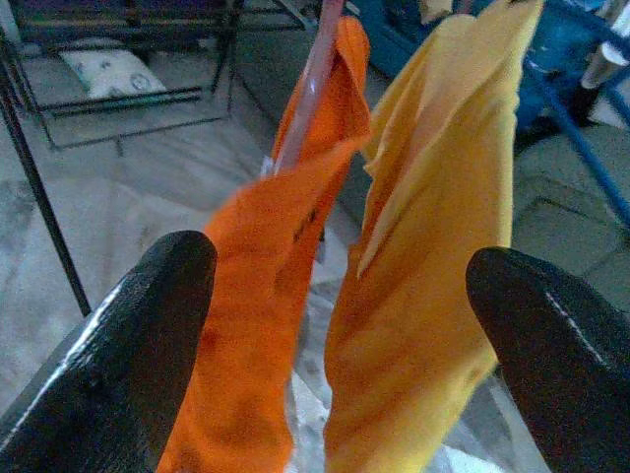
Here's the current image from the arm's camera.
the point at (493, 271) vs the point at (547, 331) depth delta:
21 millimeters.
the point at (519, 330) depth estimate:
79 millimeters.
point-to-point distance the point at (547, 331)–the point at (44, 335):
964 millimeters.
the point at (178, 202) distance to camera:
1082 millimeters.
